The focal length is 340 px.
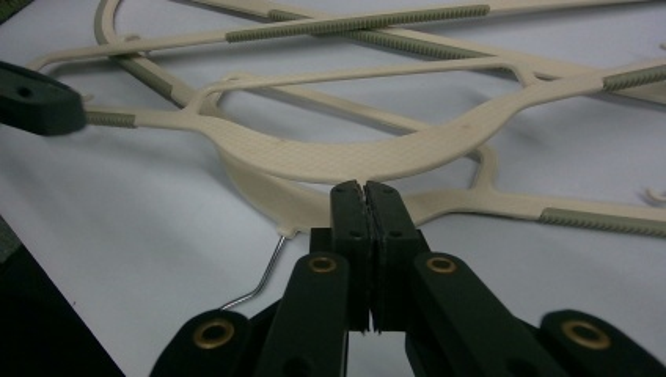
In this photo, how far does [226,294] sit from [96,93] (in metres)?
0.159

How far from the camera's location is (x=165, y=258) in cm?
16.1

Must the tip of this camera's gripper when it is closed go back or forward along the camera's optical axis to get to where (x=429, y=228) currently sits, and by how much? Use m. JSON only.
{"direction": "forward", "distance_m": 0.037}

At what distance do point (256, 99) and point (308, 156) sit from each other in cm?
10.0

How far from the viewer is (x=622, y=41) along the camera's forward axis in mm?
176

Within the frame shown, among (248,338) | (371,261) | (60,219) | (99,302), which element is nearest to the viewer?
(248,338)

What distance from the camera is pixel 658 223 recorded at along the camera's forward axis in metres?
0.136

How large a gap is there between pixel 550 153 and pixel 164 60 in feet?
0.739

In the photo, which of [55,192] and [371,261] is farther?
[55,192]

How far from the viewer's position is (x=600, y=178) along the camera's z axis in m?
0.149

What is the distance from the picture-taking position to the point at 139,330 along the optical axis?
14.9 centimetres

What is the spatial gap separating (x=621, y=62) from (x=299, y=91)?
0.165 m

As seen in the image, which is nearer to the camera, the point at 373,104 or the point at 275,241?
the point at 275,241

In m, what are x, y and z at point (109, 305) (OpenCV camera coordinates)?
(-0.102, 0.054, 0.156)

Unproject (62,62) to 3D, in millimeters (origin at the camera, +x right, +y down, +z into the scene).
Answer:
(-182, -85, 228)

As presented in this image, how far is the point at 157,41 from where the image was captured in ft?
0.704

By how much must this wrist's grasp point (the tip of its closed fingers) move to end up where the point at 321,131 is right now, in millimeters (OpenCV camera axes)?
(-15, -36, 66)

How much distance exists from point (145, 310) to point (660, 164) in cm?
23.6

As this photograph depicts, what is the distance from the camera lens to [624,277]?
0.433 ft

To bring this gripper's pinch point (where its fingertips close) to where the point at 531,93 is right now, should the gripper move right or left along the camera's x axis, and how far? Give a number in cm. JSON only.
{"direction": "right", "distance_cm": 6.4}

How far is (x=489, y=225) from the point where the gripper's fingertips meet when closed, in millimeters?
69

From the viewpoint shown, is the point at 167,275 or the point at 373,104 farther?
the point at 373,104

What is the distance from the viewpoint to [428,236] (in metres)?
0.149

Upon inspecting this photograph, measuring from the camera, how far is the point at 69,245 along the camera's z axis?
0.171 meters

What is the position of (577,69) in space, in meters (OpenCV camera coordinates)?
(0.122, -0.059, 0.169)

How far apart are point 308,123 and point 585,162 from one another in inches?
5.18

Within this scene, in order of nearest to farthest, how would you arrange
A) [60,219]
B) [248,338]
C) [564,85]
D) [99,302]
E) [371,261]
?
[248,338], [371,261], [564,85], [99,302], [60,219]
